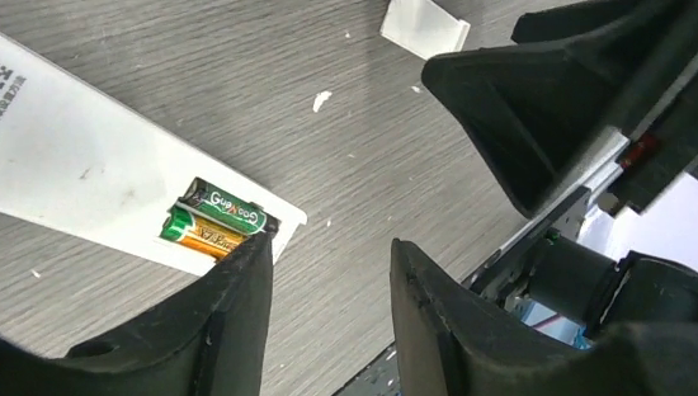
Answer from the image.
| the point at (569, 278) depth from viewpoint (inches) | 18.0 |
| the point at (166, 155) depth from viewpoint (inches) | 5.9 |
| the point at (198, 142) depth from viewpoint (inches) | 7.2 |
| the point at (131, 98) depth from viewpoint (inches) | 6.2 |
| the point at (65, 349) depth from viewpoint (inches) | 6.9 |
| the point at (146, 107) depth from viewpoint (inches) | 6.4 |
